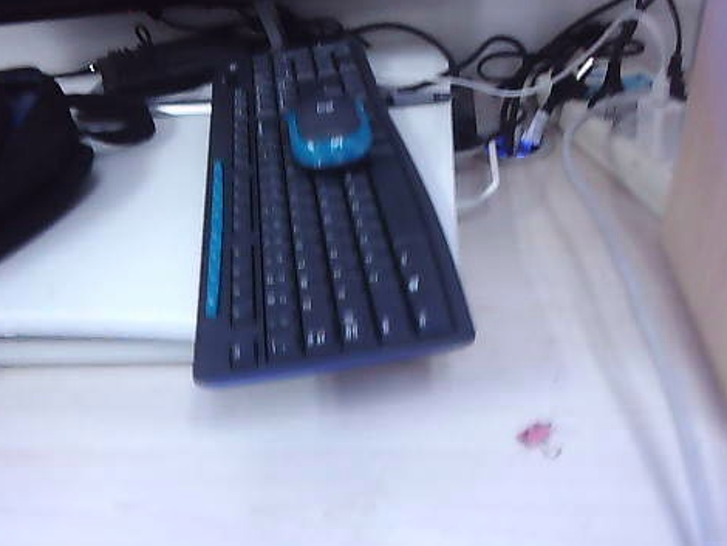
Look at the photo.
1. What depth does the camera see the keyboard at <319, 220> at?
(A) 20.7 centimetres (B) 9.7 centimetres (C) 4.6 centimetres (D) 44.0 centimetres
D
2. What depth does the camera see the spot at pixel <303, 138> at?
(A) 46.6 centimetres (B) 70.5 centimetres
A
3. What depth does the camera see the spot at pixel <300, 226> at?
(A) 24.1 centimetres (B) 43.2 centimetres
B
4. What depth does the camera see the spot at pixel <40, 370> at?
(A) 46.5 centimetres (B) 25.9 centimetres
A
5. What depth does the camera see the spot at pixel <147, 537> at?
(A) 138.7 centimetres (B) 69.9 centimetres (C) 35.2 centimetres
C
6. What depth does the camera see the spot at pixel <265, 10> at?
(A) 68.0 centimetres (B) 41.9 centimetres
A
